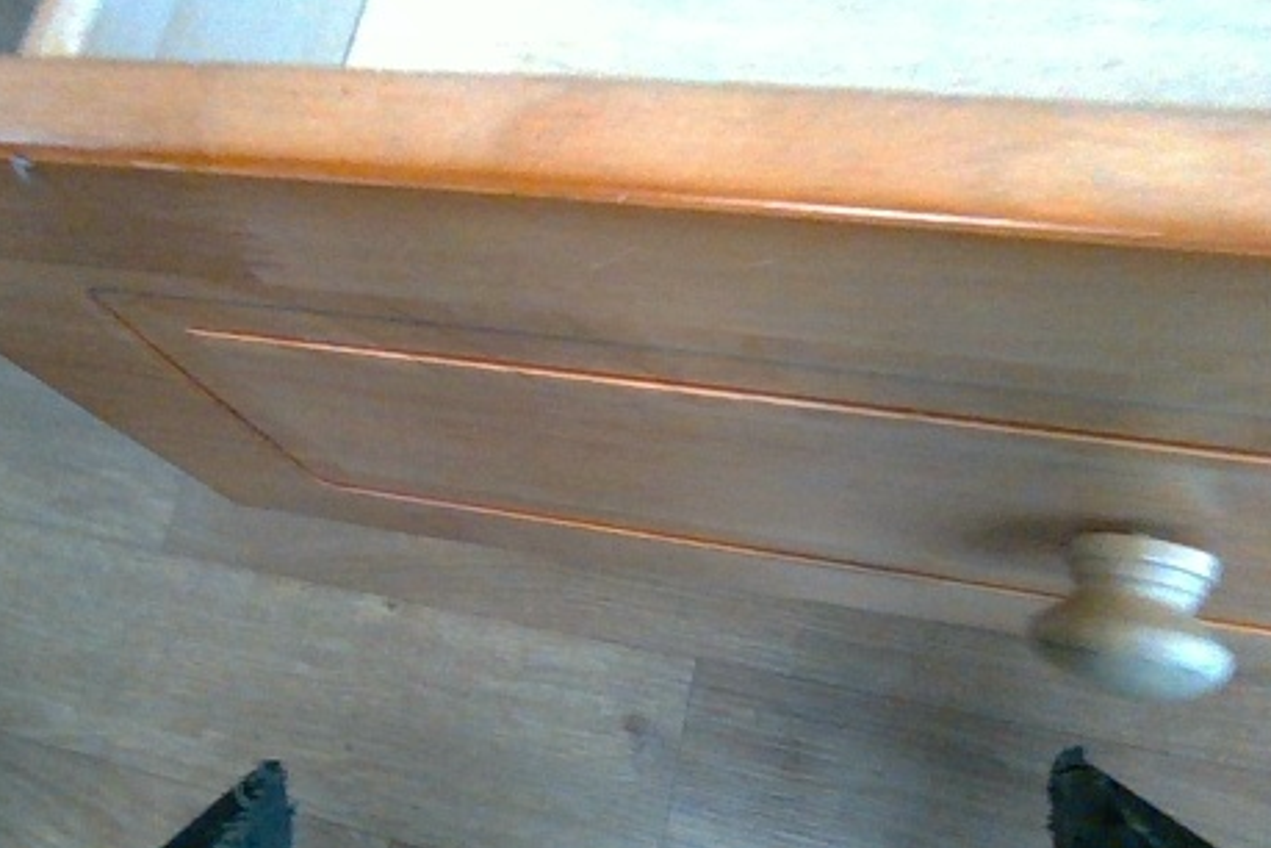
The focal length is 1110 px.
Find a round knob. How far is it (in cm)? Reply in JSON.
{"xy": [1133, 611], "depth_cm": 14.3}
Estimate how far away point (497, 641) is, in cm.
53.2
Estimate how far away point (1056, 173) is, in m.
0.093
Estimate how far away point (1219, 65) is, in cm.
22.0
